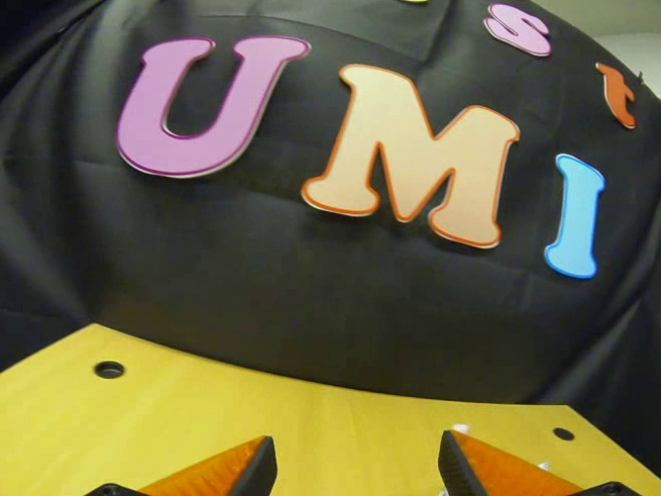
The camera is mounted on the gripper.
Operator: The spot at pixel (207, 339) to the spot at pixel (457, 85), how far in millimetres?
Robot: Approximately 682 mm
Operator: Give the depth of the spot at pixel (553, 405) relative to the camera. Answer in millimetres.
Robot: Approximately 591 mm
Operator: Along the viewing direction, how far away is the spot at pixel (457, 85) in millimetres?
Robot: Approximately 483 mm
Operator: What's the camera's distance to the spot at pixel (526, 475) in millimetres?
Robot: Approximately 69 mm
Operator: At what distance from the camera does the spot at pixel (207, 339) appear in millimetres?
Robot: Approximately 527 mm
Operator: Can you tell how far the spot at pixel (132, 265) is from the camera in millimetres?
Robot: Approximately 500 mm
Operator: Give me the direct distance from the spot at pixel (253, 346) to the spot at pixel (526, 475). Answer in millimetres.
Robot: Approximately 517 mm
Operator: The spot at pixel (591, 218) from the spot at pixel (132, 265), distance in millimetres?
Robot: Approximately 909 mm
